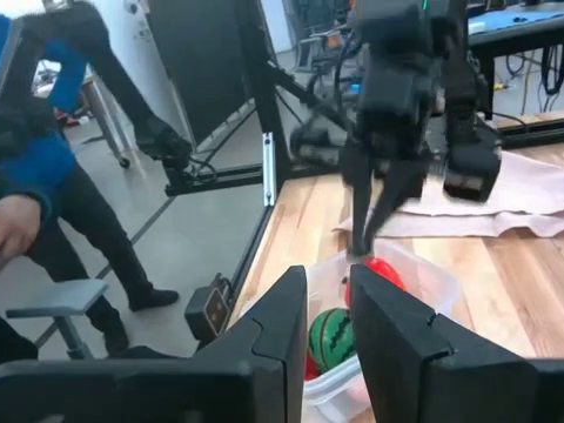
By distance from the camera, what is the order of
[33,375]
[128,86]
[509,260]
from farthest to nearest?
1. [128,86]
2. [509,260]
3. [33,375]

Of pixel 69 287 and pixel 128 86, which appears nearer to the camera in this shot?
pixel 128 86

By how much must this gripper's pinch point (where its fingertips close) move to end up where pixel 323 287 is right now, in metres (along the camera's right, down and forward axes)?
(0.030, 0.059, 0.285)

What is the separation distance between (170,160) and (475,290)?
686mm

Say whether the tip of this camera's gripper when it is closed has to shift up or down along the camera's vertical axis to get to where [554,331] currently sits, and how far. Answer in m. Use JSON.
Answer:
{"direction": "down", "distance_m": 0.096}

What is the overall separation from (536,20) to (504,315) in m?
1.036

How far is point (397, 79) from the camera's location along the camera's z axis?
301mm

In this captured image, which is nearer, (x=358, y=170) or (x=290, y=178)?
(x=358, y=170)

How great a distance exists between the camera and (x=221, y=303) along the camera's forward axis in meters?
0.464

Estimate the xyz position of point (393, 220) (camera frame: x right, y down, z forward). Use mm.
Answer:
(172, 14, 588)

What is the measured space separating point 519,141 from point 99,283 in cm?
93.7

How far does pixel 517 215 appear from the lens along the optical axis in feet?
1.693

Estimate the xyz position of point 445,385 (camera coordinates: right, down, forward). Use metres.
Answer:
(0.023, 0.024, 0.052)

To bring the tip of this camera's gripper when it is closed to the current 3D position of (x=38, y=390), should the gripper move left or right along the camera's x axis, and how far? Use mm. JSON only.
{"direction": "left", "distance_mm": 36}

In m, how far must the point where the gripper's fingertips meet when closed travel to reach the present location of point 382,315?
0.034

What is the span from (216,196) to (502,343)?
63.4cm

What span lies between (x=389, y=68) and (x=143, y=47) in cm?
447.8

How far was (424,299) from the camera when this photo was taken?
35.8 cm

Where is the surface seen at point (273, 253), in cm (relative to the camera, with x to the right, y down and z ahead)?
(-1.3, 6.5, 59.4)

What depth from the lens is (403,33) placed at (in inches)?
11.77

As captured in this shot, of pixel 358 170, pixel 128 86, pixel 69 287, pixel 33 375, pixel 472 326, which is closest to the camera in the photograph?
pixel 33 375

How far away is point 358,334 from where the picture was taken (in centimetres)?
9.3

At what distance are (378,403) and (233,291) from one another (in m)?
0.462

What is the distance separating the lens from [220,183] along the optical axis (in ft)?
2.880

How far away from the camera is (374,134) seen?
12.88 inches

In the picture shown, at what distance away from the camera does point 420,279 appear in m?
0.361

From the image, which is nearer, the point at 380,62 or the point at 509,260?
the point at 380,62
